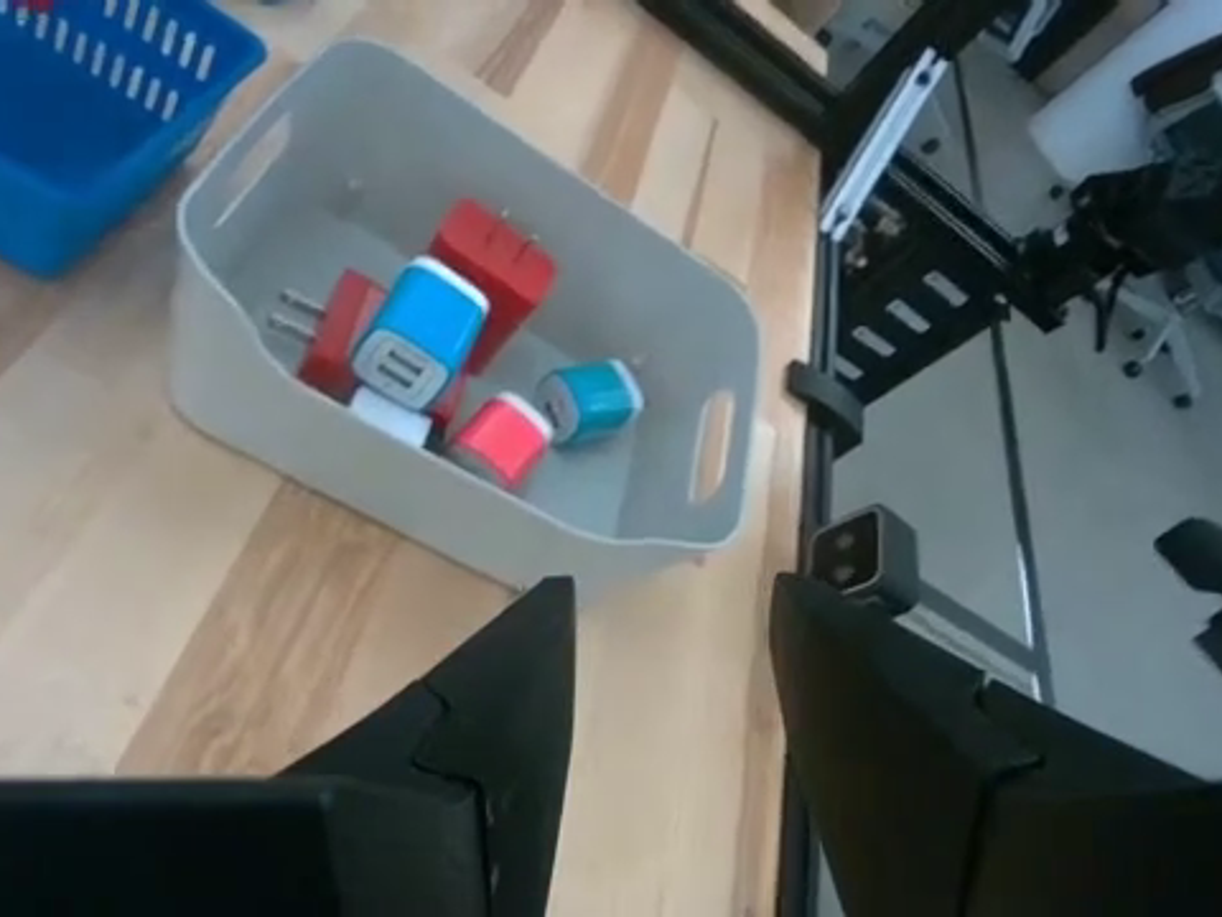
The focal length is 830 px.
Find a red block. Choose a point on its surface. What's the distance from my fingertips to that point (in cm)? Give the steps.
Where the fingertips would meet: at (686, 611), depth ≈ 11.0 cm
Red block: at (482, 245), depth ≈ 31.1 cm
Ahead = object depth − fingertip depth = 31.1 − 11.0 = 20.1 cm
Right of the fingertips ≈ -5.8 cm
Down from the fingertips ≈ -10.3 cm
Total distance = √(ahead² + right² + down²) = √(20.1² + (-5.8)² + (-10.3)²) = 23.3 cm
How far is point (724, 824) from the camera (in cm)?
32.0
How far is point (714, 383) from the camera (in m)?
0.348
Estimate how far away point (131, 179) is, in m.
0.256
